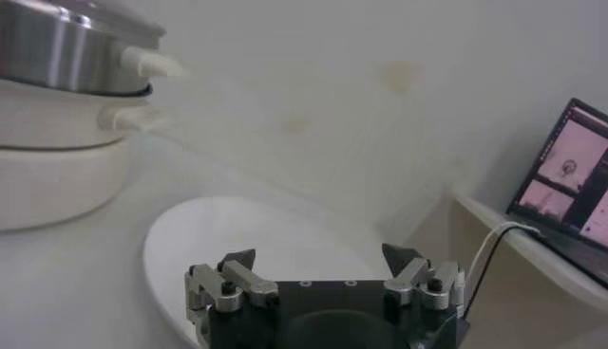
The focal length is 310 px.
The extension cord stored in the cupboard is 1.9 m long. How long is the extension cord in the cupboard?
1.9 m
Estimate how far from the lens the laptop @ [570, 180] is. (in centimeters) Leave out the unit.
62.4
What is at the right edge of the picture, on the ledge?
It is an open laptop with its screen on.
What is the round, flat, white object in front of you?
A white plate
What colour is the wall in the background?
White or pale grey
